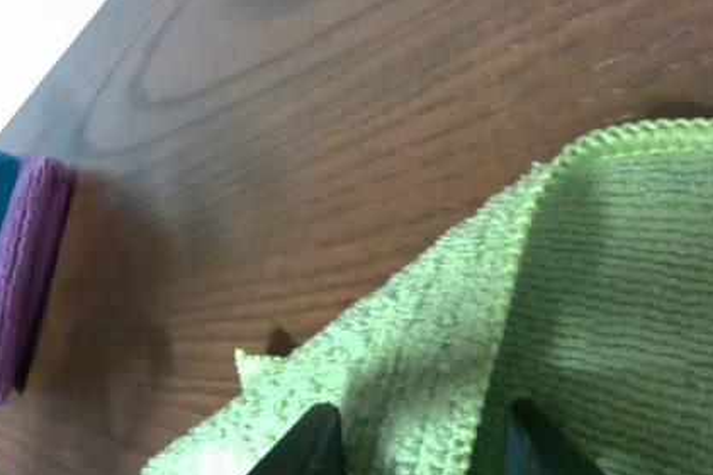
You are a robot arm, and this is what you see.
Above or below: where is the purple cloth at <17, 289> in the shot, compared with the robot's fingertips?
In the shot, the purple cloth at <17, 289> is above the robot's fingertips.
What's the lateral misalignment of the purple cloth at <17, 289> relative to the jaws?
Roughly 0.227 meters left.
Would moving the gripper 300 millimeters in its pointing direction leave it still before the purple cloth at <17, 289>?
no
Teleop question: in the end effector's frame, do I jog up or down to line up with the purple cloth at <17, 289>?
You'd move down.
